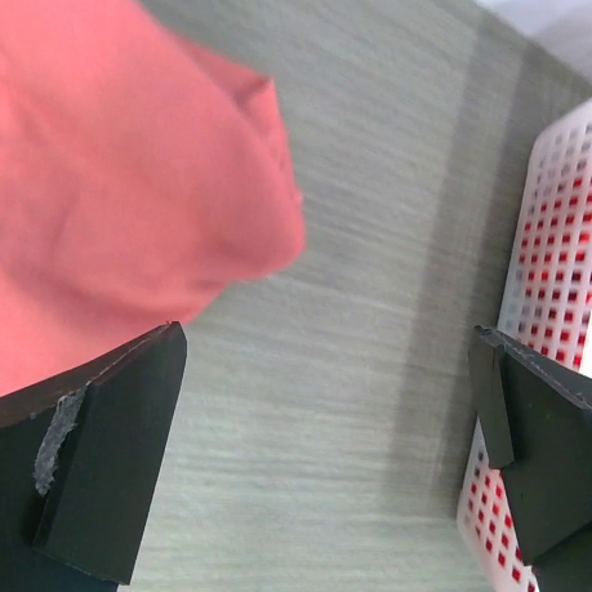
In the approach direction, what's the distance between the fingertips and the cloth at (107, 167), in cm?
about 10.2 centimeters

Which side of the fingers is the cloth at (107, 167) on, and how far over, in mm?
left: 101 millimeters

